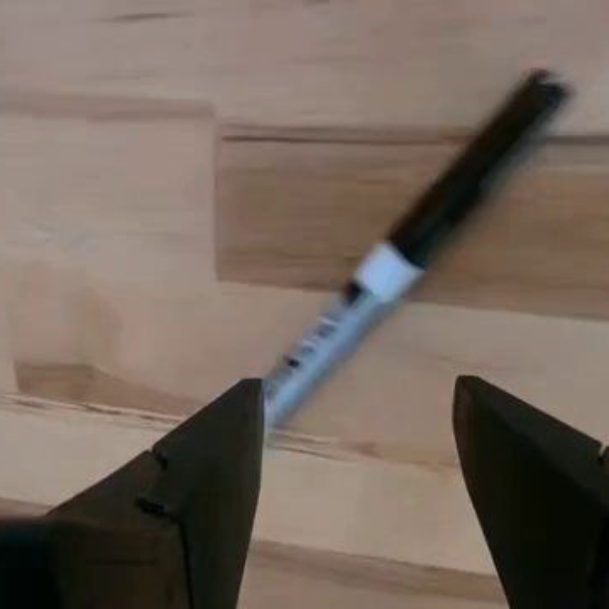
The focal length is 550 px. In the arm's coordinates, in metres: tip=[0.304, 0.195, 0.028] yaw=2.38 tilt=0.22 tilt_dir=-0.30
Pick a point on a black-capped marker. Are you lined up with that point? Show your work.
Black-capped marker: at (411, 237)
Going straight down, the gripper lands at: (381, 313)
Error right in the picture ~ 0.006 m
Error up in the picture ~ 0.021 m
Picture right, in the arm's axes = (cos(yaw), sin(yaw)) = (cos(2.38), sin(2.38)) = (-0.724, 0.690)
Picture up, in the arm's axes = (-sin(yaw), cos(yaw)) = (-0.690, -0.724)
Move = error right * picture right + error up * picture up = 0.006 * (-0.724, 0.690) + 0.021 * (-0.690, -0.724) = (-0.019, -0.011) m
Target = tip + move = (0.304, 0.195) + (-0.019, -0.011) = (0.285, 0.184) m
Distance to move = sqrt((-0.019)**2 + (-0.011)**2) = 0.022 m
Lined up (within 0.02 m)? 0.022 >= 0.02, so no
